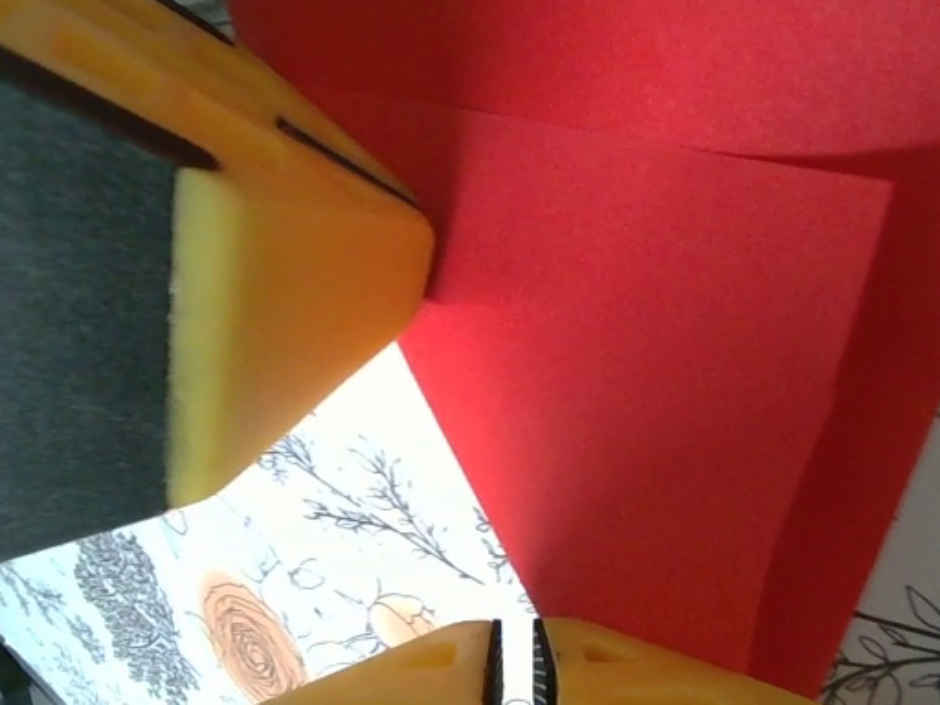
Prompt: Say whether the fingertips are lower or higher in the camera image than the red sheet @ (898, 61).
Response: The fingertips are lower in the camera image.

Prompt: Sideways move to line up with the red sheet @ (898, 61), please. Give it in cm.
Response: 3.1 centimetres right to line up with the red sheet @ (898, 61).

